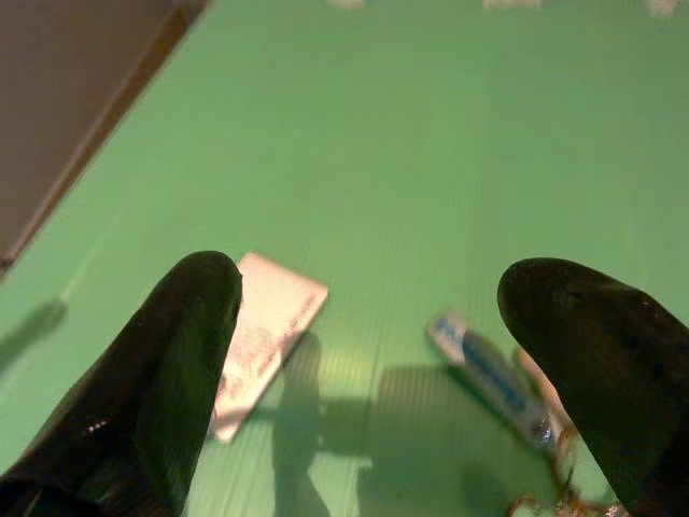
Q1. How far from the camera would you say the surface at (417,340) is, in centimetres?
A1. 18.8

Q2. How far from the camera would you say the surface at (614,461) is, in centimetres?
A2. 7.4

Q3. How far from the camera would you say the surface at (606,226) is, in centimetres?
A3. 21.6

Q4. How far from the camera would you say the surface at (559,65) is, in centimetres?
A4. 29.2

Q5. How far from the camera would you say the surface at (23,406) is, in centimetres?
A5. 18.2

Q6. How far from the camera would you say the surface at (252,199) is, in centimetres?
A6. 23.9

